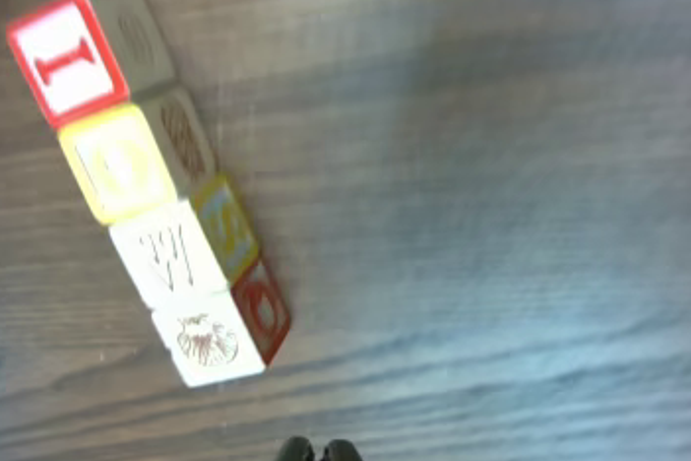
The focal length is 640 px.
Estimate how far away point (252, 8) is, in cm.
18.6
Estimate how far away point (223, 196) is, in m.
0.202
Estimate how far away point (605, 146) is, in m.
0.176
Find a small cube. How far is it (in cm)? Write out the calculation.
Position in the image: (223, 329)
Opposite edges: (174, 359), (283, 303)
Apparent span = sqrt((283 - 174)^2 + (359 - 303)^2) = 123 px
True span: about 4.0 cm
Distance = focal length * true span / apparent span = 640 * 4.0 / 123 = 20.8 cm
